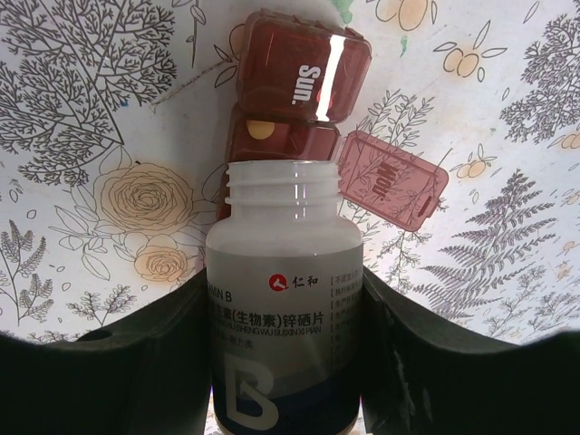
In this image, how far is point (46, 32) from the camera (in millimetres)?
106

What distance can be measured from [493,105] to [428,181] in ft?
0.236

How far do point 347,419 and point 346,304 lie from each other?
0.121ft

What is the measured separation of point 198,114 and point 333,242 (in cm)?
7.5

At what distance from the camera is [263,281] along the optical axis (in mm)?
93

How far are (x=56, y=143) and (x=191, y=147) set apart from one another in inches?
1.89

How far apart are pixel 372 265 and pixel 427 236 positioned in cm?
3.7

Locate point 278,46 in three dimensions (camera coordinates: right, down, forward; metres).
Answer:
(-0.003, -0.050, 0.102)

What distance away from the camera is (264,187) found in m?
0.098

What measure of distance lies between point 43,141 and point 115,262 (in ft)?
0.221

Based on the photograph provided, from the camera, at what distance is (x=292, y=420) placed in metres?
0.098

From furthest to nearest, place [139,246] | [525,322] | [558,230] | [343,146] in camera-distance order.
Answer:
[525,322], [558,230], [139,246], [343,146]

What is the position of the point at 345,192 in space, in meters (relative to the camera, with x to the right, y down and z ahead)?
(0.022, -0.011, 0.139)

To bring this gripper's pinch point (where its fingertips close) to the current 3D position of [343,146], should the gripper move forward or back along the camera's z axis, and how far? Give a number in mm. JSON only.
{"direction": "back", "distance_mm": 18}

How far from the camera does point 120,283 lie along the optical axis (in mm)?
184

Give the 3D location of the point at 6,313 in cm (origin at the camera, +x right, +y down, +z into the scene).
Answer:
(-14.5, 4.7, 18.0)

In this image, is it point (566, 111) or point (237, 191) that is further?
point (566, 111)

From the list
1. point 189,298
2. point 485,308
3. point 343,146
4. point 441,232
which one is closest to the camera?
point 189,298

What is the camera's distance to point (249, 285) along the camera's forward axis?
0.310ft

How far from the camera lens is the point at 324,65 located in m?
0.108

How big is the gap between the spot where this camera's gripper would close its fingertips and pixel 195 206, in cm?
5.1

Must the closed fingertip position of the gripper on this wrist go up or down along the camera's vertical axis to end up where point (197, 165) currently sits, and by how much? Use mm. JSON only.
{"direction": "up", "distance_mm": 42}

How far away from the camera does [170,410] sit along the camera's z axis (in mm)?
80

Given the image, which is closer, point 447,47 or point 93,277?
point 447,47

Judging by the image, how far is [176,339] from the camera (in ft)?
0.274

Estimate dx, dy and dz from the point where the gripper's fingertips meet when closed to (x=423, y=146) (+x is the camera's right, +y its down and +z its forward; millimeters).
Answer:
(65, -55, 19)

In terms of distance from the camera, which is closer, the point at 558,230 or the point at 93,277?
the point at 93,277
